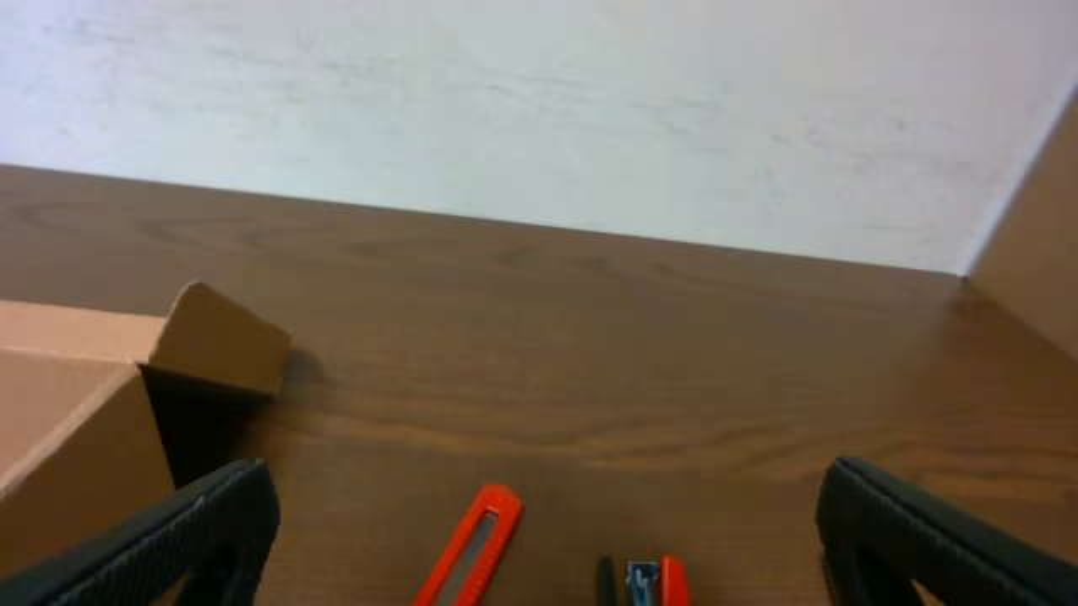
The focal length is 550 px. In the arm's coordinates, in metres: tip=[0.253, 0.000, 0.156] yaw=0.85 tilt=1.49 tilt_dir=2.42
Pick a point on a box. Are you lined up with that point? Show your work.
Box: pixel (85, 463)
Going straight down, the gripper lands: below the picture
Offset right in the picture ≈ -0.137 m
Offset up in the picture ≈ 0.058 m
Picture right, in the arm's axes = (cos(yaw), sin(yaw)) = (cos(0.85), sin(0.85)) = (0.660, 0.751)
Picture up, in the arm's axes = (-sin(yaw), cos(yaw)) = (-0.751, 0.660)
Move = offset right * picture right + offset up * picture up = -0.137 * (0.660, 0.751) + 0.058 * (-0.751, 0.660) = (-0.134, -0.065) m
New position = tip + move = (0.253, 0.000) + (-0.134, -0.065) = (0.119, -0.065) m
Length of the move = sqrt((-0.134)^2 + (-0.065)^2) = 0.149 m
Lined up (within 0.02 m)? 0.149 >= 0.02, so no
